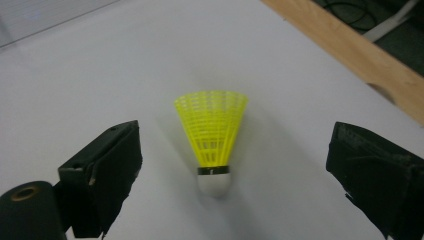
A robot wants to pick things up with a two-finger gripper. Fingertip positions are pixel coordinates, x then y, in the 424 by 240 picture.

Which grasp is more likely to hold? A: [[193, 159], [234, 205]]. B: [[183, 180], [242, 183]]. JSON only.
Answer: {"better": "B", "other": "finger_hits_object"}

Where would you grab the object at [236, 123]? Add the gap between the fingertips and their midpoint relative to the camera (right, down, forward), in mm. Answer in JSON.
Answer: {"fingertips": [[178, 146], [251, 102]], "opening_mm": 76, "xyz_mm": [4, 3, 186]}

